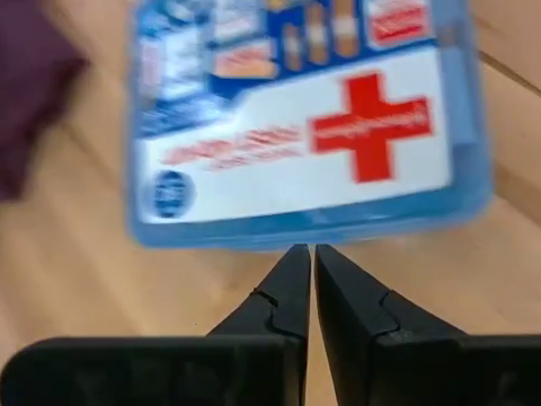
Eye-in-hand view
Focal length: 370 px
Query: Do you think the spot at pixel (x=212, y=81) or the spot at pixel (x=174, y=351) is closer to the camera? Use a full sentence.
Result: Of the spot at pixel (x=212, y=81) and the spot at pixel (x=174, y=351), the lower depth value goes to the spot at pixel (x=174, y=351).
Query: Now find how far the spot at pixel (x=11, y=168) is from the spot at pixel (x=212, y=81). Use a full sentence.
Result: The spot at pixel (x=212, y=81) and the spot at pixel (x=11, y=168) sit about 191 mm from each other.
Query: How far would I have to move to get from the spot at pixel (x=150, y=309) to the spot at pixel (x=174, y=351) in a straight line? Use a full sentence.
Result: The distance separating the spot at pixel (x=150, y=309) and the spot at pixel (x=174, y=351) is roughly 191 mm.
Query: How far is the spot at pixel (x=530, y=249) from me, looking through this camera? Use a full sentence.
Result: The spot at pixel (x=530, y=249) lies at roughly 145 mm from the camera.
